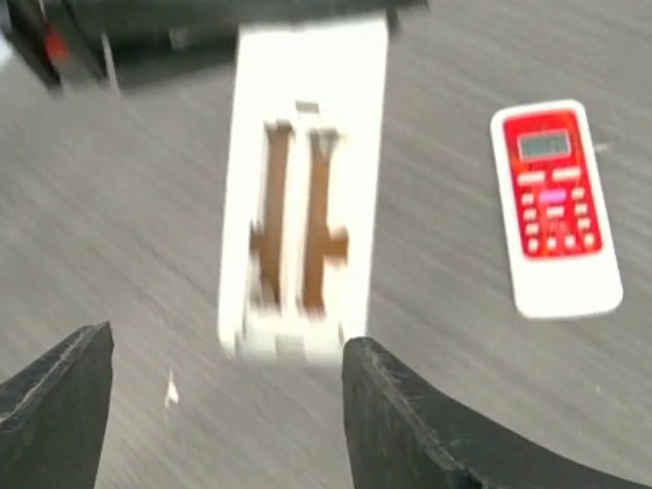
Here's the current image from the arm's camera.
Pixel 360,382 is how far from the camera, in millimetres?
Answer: Approx. 127 mm.
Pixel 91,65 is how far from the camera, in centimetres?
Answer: Approx. 17.3 cm.
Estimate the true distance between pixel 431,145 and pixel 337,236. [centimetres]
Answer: Approx. 31.1 cm.
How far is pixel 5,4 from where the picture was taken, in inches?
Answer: Approx. 5.6 in.
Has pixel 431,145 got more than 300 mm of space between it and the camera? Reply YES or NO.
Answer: YES.
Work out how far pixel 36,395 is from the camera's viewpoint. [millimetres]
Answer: Approx. 97 mm.
